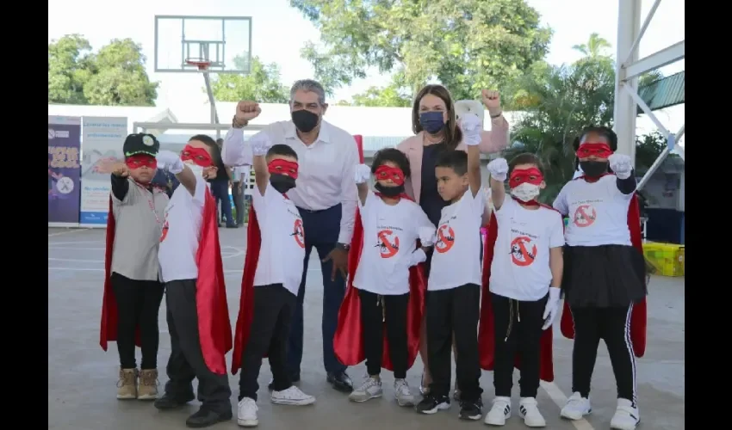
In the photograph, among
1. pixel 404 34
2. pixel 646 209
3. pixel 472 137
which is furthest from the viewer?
pixel 404 34

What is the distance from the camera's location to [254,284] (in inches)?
165

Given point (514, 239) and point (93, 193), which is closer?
point (514, 239)

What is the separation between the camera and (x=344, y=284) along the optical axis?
486 centimetres

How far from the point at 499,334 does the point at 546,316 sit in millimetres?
285

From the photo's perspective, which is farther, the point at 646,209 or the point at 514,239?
the point at 646,209

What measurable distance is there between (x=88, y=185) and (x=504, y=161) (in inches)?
571

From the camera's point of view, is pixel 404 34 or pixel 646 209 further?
pixel 404 34

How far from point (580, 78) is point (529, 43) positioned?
854cm

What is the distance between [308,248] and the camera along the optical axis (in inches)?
192

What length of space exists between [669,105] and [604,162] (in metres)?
11.3

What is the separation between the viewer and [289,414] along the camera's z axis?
429 cm

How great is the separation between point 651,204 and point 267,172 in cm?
1480

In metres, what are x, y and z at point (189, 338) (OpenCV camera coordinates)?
(-0.97, 0.68, 4.04)

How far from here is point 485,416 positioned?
167 inches

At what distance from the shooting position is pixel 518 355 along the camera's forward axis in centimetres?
430

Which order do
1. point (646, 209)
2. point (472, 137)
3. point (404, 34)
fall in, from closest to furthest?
1. point (472, 137)
2. point (646, 209)
3. point (404, 34)

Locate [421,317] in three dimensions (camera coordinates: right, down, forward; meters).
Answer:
(0.35, 0.64, 4.54)

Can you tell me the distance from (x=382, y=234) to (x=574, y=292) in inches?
45.9

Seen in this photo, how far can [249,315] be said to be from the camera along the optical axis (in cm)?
424

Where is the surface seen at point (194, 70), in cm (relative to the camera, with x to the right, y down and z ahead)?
(-448, -378, 1903)

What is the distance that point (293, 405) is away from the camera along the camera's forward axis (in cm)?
444

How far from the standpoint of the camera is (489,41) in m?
26.8
